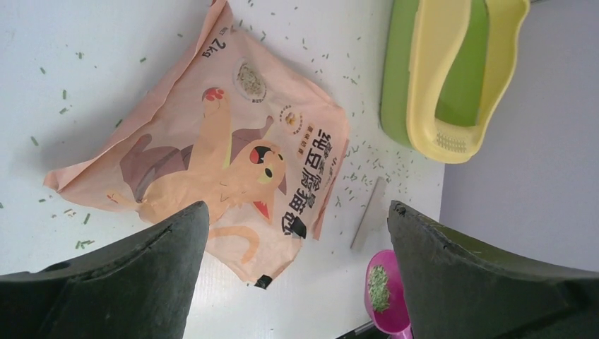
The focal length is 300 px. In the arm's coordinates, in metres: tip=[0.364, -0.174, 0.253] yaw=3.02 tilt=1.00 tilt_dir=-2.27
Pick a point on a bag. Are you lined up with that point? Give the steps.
Bag: pixel (212, 148)
Spot straight below the gripper: (175, 176)
Offset right in the image: about 0.035 m
Offset up in the image: about 0.026 m
Image right, in the arm's axes = (cos(yaw), sin(yaw)) = (cos(3.02), sin(3.02)) = (-0.993, 0.121)
Image up, in the arm's axes = (-sin(yaw), cos(yaw)) = (-0.121, -0.993)
Move = offset right * image right + offset up * image up = 0.035 * (-0.993, 0.121) + 0.026 * (-0.121, -0.993) = (-0.038, -0.022) m
New position = tip + move = (0.364, -0.174) + (-0.038, -0.022) = (0.326, -0.196) m
Length of the move = sqrt((-0.038)^2 + (-0.022)^2) = 0.044 m
Lined up (within 0.02 m)? 0.044 >= 0.02, so no
